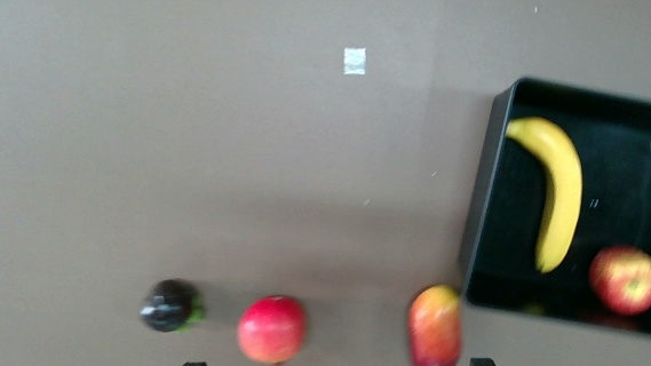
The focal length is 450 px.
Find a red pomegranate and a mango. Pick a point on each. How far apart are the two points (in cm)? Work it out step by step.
Red pomegranate: at (271, 328), depth ≈ 51.4 cm
Mango: at (435, 331), depth ≈ 52.7 cm
Offset in the image plane ≈ 19.2 cm
Depth offset = 52.7 - 51.4 = 1.3 cm
Distance = sqrt(offset in the image plane^2 + depth offset^2) = sqrt(19.2^2 + 1.3^2) = 19.2 cm
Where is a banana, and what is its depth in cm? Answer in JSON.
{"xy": [557, 190], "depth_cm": 51.3}
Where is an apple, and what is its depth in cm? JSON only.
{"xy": [626, 279], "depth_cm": 50.2}
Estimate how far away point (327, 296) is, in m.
0.57
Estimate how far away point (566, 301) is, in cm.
53.0
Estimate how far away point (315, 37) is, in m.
0.51
